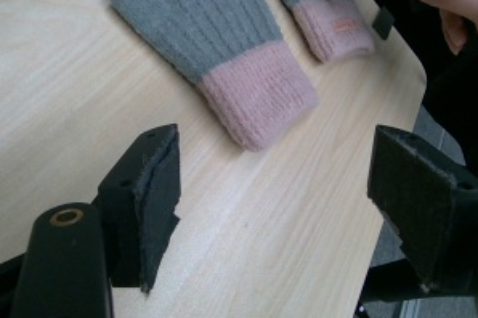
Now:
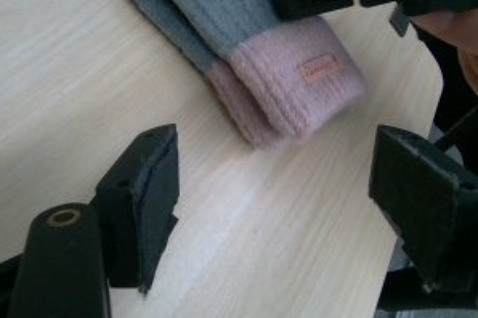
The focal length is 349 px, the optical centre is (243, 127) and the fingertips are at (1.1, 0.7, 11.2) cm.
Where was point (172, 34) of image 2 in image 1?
[165, 52]
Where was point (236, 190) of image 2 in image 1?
[228, 189]
